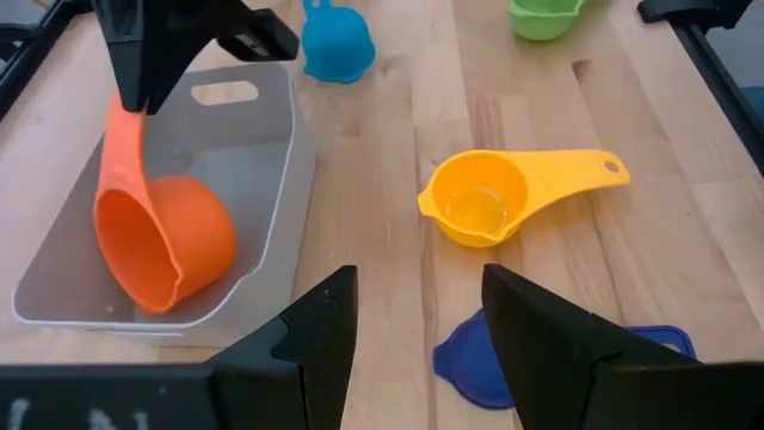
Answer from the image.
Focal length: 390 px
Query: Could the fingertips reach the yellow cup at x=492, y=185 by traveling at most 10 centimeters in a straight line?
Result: no
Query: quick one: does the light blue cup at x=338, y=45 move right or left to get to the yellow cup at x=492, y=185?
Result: right
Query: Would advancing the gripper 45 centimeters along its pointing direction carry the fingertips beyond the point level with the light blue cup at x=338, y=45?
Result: yes
